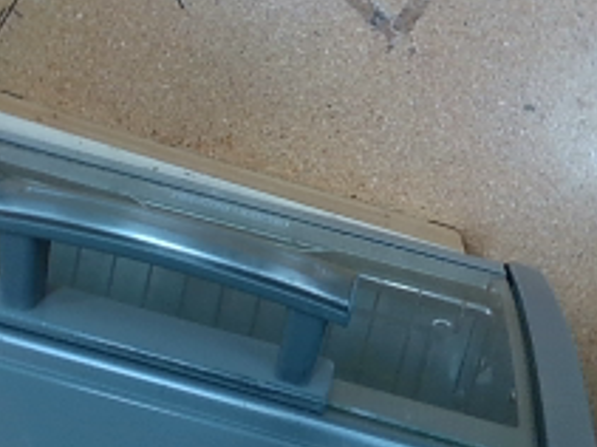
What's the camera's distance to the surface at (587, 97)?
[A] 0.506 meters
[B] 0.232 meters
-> [A]
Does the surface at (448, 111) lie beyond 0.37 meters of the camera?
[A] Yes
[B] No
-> [A]
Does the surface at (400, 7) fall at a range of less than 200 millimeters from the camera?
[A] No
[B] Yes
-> [A]
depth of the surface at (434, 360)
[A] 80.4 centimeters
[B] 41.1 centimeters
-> [B]
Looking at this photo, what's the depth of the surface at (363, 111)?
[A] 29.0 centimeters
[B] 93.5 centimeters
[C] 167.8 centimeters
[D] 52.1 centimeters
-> [D]
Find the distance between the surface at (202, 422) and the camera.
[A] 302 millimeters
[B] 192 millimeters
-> [A]
